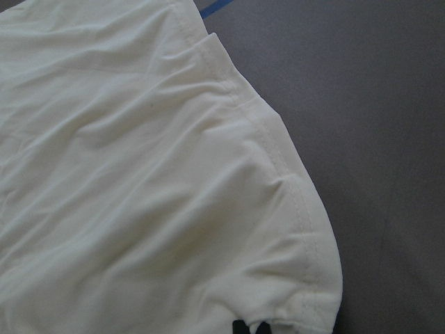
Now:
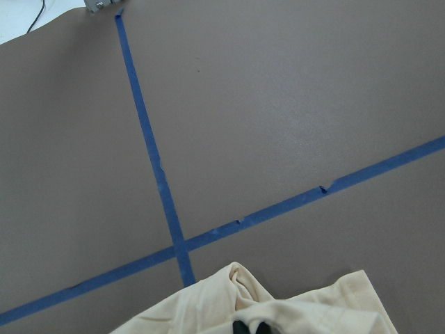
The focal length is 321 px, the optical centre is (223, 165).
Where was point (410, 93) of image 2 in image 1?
out of view
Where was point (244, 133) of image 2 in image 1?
out of view
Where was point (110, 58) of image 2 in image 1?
out of view
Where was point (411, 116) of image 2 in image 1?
out of view
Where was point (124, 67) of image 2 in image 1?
out of view
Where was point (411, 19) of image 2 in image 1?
out of view
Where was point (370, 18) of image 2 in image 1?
out of view
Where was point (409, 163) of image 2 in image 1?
out of view
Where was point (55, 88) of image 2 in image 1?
out of view
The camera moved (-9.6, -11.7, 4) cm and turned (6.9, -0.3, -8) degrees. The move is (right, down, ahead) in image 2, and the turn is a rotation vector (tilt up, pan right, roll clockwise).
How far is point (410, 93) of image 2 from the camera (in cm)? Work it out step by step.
Match in image 1: out of view, so can't triangulate
Depth by eye ≈ 29.0 cm
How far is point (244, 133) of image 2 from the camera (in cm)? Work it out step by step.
Match in image 1: out of view, so can't triangulate
Depth by eye ≈ 30.6 cm
